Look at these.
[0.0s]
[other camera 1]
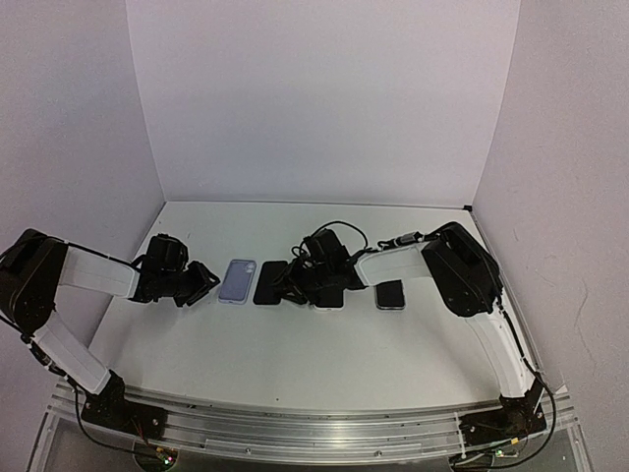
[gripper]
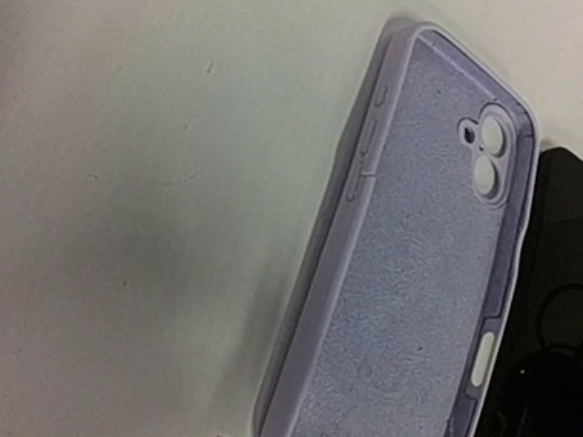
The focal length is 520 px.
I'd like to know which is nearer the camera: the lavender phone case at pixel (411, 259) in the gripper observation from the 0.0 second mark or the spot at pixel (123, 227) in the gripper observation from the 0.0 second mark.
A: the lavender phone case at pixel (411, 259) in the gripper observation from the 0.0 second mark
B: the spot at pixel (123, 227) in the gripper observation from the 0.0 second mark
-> B: the spot at pixel (123, 227) in the gripper observation from the 0.0 second mark
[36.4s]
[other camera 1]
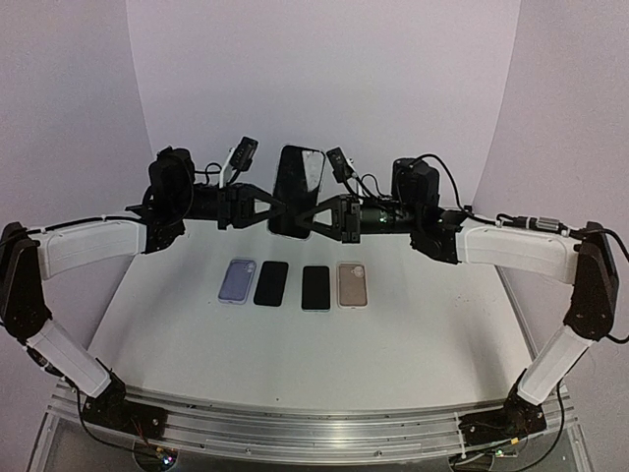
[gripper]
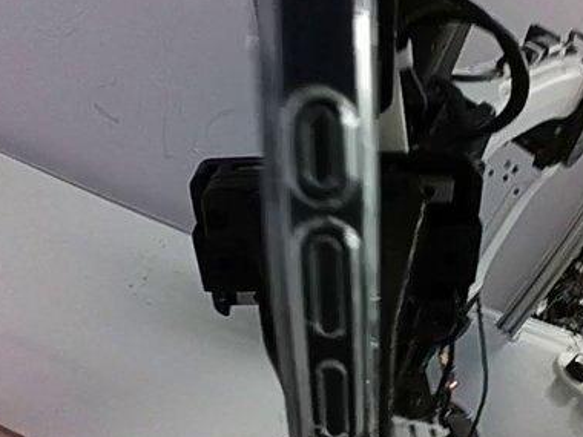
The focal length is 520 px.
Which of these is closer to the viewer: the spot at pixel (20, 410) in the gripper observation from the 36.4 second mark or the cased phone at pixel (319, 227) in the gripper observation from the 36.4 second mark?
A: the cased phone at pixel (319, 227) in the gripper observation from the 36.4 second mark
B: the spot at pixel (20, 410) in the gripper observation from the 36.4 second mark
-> A: the cased phone at pixel (319, 227) in the gripper observation from the 36.4 second mark
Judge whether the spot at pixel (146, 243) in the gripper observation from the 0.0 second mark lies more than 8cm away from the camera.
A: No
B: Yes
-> B: Yes
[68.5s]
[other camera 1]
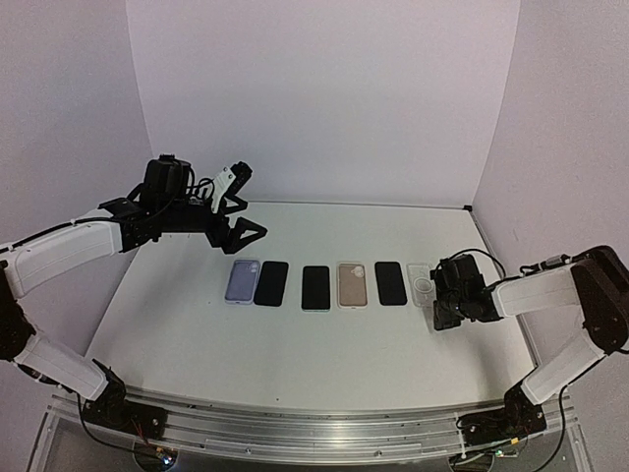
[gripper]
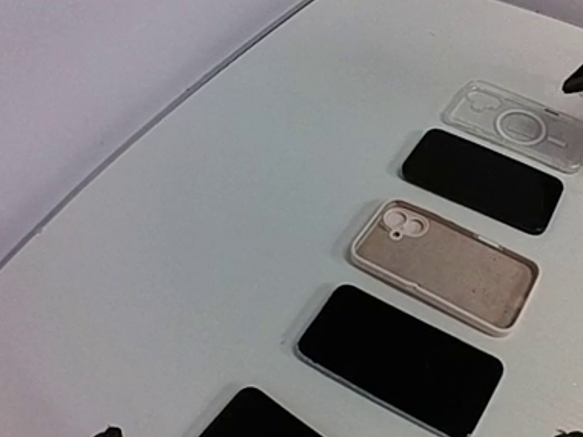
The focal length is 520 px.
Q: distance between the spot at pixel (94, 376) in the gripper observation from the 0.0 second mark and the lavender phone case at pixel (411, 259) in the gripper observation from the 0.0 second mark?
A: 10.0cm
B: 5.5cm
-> A: 10.0cm
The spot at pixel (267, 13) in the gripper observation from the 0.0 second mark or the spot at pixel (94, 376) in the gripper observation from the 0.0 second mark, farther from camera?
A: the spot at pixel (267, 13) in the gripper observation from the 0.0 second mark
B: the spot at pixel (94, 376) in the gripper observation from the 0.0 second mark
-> A: the spot at pixel (267, 13) in the gripper observation from the 0.0 second mark
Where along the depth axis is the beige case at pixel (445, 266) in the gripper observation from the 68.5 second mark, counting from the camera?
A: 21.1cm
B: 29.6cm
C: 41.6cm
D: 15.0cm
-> C: 41.6cm
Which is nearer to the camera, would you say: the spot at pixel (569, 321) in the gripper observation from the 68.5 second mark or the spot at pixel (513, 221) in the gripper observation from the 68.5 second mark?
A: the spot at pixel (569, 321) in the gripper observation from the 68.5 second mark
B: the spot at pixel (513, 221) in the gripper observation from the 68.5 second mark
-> A: the spot at pixel (569, 321) in the gripper observation from the 68.5 second mark
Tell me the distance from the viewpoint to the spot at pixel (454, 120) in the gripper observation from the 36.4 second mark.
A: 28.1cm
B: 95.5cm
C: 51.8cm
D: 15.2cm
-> A: 28.1cm
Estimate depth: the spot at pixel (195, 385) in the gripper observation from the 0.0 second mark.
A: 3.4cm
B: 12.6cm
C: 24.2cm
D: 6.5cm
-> B: 12.6cm
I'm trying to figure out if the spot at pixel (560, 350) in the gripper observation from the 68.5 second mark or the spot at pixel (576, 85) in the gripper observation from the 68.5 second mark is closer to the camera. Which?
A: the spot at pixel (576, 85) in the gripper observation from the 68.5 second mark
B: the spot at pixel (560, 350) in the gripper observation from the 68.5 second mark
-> B: the spot at pixel (560, 350) in the gripper observation from the 68.5 second mark
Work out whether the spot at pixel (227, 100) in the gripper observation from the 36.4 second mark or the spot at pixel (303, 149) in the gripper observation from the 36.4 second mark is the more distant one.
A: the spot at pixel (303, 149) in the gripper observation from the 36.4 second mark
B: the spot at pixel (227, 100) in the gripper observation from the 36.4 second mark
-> B: the spot at pixel (227, 100) in the gripper observation from the 36.4 second mark
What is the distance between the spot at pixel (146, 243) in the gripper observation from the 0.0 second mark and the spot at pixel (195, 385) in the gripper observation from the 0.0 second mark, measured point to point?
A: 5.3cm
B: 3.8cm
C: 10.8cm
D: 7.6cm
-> B: 3.8cm
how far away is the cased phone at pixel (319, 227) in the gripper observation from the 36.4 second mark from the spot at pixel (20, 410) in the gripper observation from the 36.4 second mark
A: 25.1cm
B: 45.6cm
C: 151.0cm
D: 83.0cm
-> B: 45.6cm
